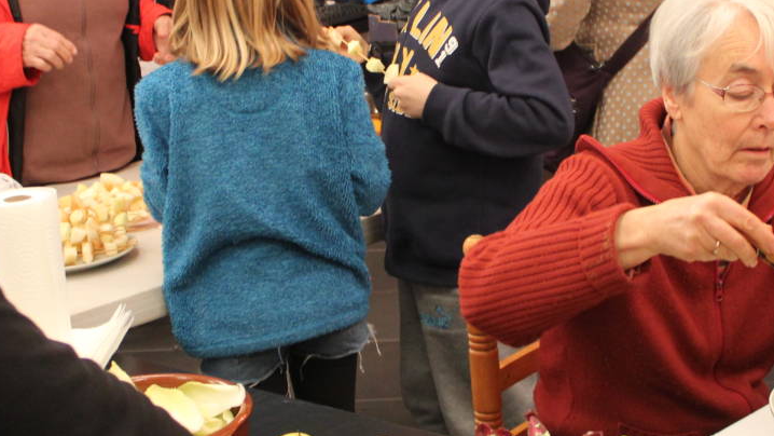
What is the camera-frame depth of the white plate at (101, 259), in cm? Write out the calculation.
Edges: (66, 273), (138, 242)
Physical size parallel to the image plane ≈ 14.1 cm
Apparent size = sqrt((138 - 66)^2 + (273 - 242)^2) = 78 px
Focal length ≈ 1460 px
Depth = focal length * physical size / apparent size = 1460 * 14.1 / 78 = 263.9 cm
